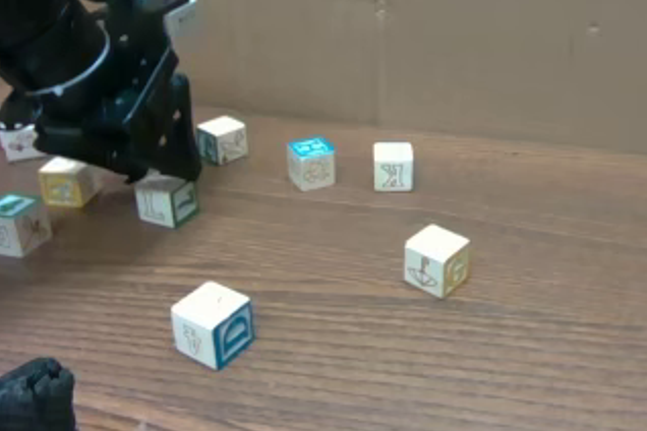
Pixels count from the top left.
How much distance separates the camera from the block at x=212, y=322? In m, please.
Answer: Approximately 0.339 meters
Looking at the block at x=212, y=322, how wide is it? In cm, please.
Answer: Approximately 4.4 centimeters
